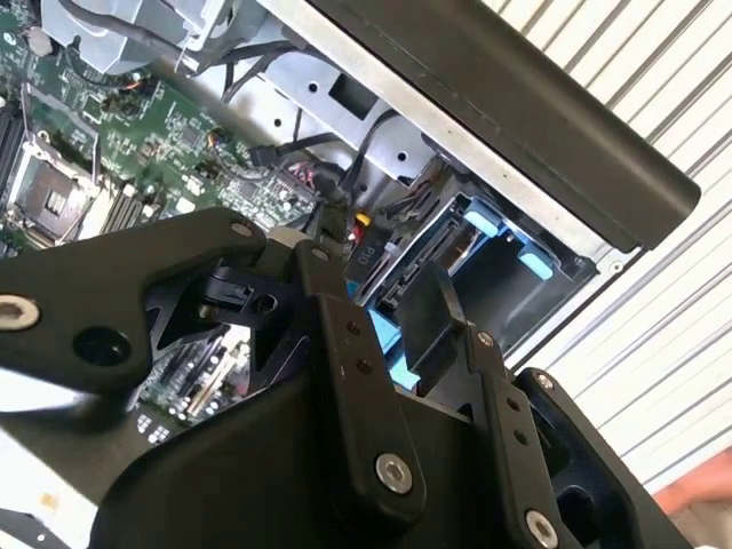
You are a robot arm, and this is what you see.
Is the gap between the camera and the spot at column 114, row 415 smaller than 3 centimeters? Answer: no
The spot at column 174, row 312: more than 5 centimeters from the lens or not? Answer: yes
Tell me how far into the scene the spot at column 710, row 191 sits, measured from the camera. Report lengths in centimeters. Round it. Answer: 33
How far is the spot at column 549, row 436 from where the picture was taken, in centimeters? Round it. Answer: 10
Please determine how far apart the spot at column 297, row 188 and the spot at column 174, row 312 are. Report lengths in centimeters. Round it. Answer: 26
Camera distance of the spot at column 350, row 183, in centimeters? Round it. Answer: 27
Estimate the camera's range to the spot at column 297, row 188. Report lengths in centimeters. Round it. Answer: 34
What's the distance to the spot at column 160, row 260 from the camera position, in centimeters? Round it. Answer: 8
